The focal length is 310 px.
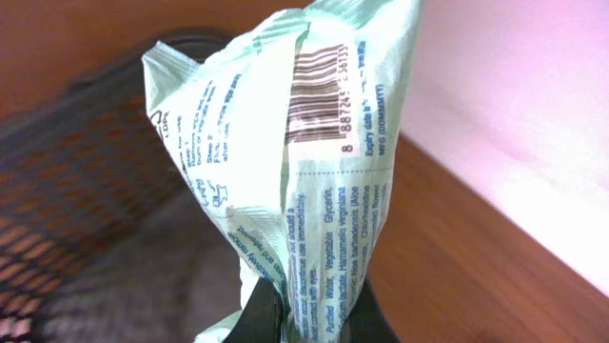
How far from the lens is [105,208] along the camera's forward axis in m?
0.409

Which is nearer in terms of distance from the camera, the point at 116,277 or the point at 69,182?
the point at 69,182

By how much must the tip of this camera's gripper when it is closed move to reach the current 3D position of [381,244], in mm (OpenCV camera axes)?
(132, 92, 440)

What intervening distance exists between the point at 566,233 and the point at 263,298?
632mm

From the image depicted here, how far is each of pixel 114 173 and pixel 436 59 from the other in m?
0.519

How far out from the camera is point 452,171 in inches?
24.64

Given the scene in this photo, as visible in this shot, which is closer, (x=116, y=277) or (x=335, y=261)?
(x=335, y=261)

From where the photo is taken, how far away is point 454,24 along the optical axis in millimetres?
465

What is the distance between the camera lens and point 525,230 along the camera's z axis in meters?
0.568

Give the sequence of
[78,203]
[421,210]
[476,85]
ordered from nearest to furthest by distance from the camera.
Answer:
[78,203] → [476,85] → [421,210]

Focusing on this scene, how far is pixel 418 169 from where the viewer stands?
0.623 m

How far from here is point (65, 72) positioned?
0.310 m

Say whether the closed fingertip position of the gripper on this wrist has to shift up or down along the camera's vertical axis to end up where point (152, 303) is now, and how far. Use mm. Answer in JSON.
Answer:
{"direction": "down", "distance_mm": 150}

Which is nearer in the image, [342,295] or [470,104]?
[342,295]

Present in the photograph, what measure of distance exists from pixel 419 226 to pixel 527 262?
195mm

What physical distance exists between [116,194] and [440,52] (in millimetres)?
536

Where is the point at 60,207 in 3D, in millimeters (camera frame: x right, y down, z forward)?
(-286, 41, 356)

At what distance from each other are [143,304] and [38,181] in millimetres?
211

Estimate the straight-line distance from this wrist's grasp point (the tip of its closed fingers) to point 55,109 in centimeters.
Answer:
33.1

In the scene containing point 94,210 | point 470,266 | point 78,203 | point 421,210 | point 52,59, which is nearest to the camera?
point 52,59

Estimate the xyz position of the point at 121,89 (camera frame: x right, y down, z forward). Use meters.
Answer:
(-0.202, -0.091, 0.337)

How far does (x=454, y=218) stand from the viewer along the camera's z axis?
57.1cm

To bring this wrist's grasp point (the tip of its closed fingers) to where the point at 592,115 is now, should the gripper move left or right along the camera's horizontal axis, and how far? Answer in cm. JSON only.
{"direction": "right", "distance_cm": 37.3}

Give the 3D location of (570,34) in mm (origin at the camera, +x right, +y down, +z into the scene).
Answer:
(320, -165, 369)

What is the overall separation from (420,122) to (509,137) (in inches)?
6.56

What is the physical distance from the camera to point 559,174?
46.9 cm

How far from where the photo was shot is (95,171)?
0.366 meters
